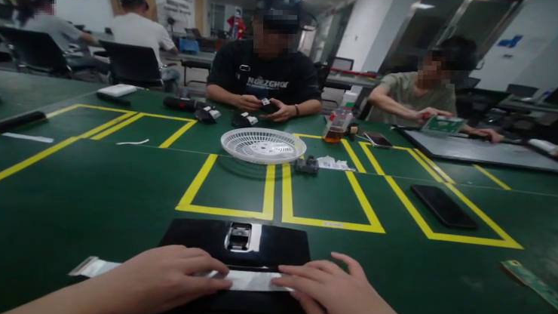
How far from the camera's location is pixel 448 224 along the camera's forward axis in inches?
19.31

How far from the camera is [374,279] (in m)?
0.336

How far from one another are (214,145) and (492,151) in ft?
3.369

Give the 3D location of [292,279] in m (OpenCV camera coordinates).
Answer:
(0.017, 0.199, 0.275)

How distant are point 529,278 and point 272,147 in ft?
1.925

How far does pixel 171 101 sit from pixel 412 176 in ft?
2.835

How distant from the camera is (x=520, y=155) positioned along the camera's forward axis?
97.2 cm

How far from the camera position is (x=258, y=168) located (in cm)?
60.1

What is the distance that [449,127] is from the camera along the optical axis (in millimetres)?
1064

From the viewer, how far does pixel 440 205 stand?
0.552 meters

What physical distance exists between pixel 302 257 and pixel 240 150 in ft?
1.244

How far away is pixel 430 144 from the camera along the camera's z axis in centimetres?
95.5

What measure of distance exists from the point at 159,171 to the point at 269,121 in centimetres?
48.2

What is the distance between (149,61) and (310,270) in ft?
8.117

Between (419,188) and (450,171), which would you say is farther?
(450,171)

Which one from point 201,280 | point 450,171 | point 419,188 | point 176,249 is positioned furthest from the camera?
point 450,171

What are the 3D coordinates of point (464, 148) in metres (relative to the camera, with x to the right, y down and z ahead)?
(0.702, -0.037, 0.963)

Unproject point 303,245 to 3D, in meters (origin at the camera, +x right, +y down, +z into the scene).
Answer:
(0.039, 0.188, 0.368)

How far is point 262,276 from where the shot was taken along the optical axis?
0.965 ft

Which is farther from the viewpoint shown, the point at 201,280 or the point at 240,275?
the point at 240,275

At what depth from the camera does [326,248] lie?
1.223ft

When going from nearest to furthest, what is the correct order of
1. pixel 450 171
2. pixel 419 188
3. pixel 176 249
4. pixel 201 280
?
pixel 201 280
pixel 176 249
pixel 419 188
pixel 450 171
